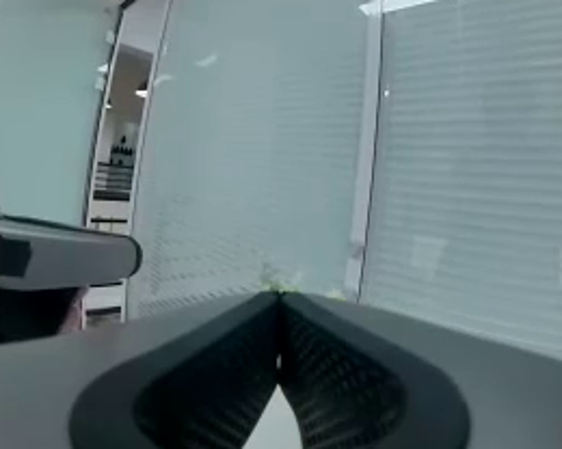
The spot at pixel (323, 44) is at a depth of 69.4 cm.
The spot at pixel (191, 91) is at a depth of 110.0 cm.
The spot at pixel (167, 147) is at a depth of 121.2 cm.
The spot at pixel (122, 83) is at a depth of 237.8 cm.
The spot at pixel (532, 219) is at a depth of 44.1 cm.
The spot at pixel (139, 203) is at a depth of 137.5 cm.
